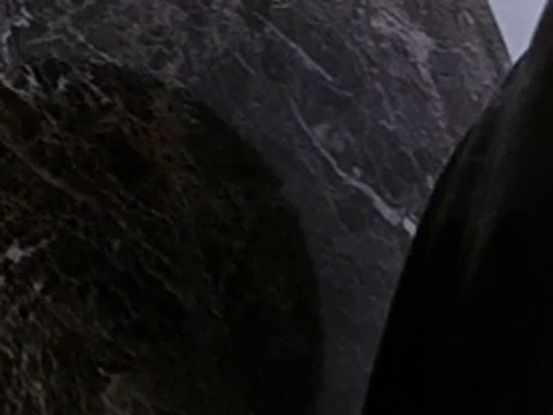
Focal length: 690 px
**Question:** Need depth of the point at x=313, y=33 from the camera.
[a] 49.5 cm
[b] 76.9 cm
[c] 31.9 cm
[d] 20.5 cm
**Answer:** [d]

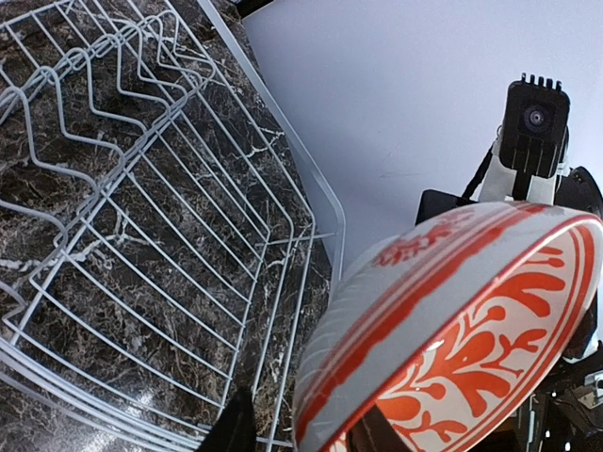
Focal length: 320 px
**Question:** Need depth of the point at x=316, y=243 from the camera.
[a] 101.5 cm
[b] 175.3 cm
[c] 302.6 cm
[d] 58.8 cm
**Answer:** [d]

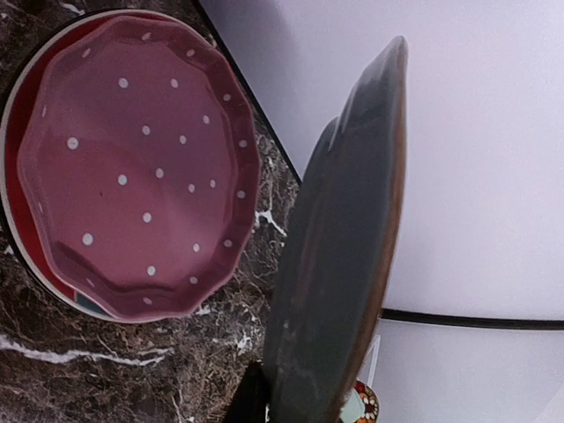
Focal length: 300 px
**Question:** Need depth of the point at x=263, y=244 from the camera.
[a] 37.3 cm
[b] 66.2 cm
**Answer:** [a]

